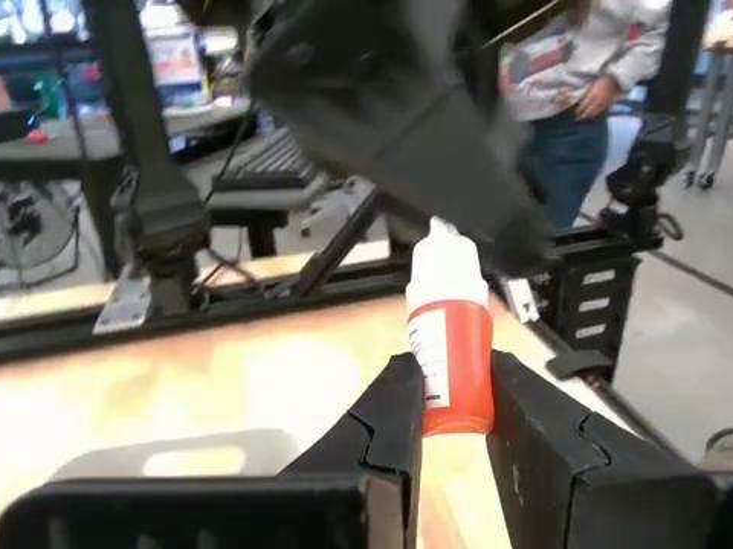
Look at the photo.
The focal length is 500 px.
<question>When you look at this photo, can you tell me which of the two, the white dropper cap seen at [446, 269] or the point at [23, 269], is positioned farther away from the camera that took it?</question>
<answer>point at [23, 269]</answer>
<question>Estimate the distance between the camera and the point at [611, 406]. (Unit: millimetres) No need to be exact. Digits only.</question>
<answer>396</answer>
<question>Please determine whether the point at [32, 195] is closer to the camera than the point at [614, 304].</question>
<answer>No.</answer>
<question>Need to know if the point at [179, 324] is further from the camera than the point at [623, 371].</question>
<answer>No.</answer>
